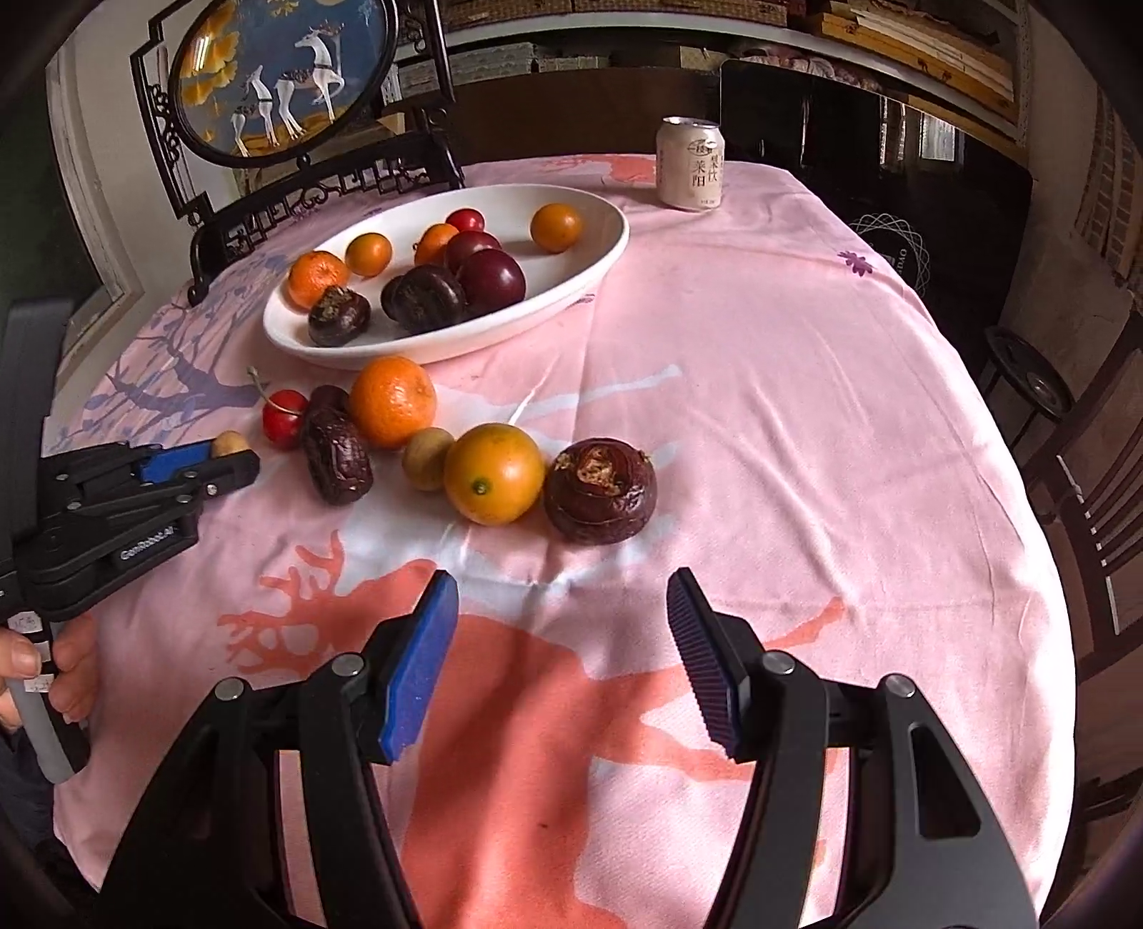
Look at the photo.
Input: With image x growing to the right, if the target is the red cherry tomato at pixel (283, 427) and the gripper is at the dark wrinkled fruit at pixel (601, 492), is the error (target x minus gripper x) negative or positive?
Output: negative
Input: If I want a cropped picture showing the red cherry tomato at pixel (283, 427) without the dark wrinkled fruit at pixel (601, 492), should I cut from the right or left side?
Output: right
